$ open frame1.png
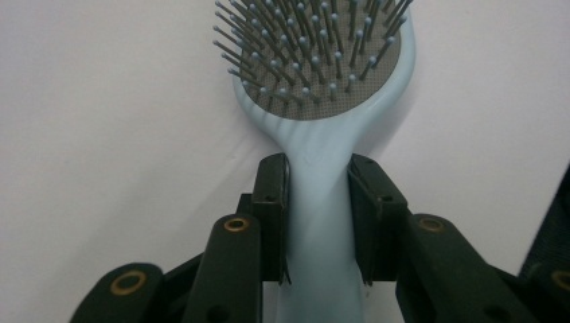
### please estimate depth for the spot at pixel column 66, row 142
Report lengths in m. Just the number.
0.127

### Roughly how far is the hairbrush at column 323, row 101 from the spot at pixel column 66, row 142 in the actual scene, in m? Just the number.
0.114

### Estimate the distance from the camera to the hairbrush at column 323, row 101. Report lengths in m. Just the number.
0.096

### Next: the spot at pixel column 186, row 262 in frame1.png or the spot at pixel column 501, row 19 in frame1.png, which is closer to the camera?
spot at pixel column 186, row 262 in frame1.png

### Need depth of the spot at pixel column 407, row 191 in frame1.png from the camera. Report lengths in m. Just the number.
0.115

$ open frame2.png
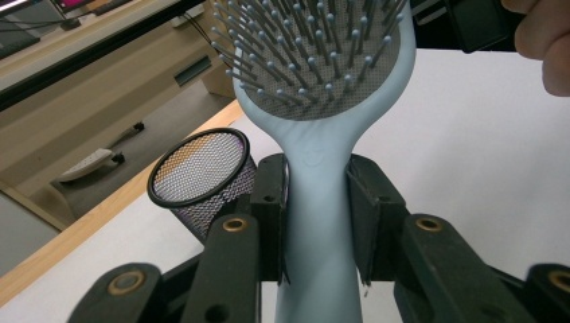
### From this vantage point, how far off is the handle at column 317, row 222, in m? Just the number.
0.088

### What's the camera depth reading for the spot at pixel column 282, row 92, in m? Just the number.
0.094

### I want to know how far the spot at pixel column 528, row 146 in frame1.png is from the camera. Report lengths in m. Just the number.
0.119

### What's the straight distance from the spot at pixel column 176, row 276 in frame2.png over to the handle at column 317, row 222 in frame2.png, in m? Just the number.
0.042

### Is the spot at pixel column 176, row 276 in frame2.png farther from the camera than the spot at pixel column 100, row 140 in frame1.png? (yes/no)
No

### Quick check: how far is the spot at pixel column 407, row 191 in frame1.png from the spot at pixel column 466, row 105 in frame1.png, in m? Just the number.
0.049

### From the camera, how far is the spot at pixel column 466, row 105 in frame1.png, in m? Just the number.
0.126

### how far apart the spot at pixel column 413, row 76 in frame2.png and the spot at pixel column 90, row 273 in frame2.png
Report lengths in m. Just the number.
0.472

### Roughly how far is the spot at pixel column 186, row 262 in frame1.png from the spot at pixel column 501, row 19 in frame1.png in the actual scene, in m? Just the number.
0.173

